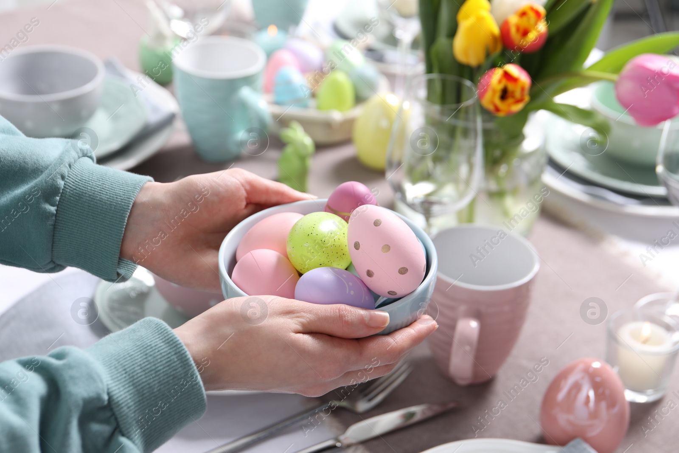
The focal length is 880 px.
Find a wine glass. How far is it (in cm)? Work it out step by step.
Location: (436, 146)
Edges: (429, 233), (441, 74)
Span in the image = √((441 - 429)² + (233 - 74)²) = 159 px
Real span ≈ 12.8 cm
Depth = focal length · real span / span in the image = 880 · 12.8 / 159 = 70.8 cm
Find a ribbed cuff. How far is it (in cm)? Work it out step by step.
Location: (94, 218)
Edges: (90, 271), (100, 166)
Span in the image = √((100 - 90)² + (271 - 166)²) = 105 px
Real span ≈ 7.5 cm
Depth = focal length · real span / span in the image = 880 · 7.5 / 105 = 62.9 cm
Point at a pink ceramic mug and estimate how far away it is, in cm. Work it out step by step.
Location: (480, 299)
Edges: (464, 384), (491, 226)
Span in the image = √((491 - 464)² + (384 - 226)²) = 160 px
Real span ≈ 11.4 cm
Depth = focal length · real span / span in the image = 880 · 11.4 / 160 = 62.7 cm
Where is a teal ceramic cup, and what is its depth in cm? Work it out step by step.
Location: (221, 96)
Edges: (214, 36), (229, 159)
Span in the image = √((229 - 214)² + (159 - 36)²) = 124 px
Real span ≈ 11.7 cm
Depth = focal length · real span / span in the image = 880 · 11.7 / 124 = 83.0 cm
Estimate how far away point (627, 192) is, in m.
0.796
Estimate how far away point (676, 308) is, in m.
0.678
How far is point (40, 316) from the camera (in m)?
0.645
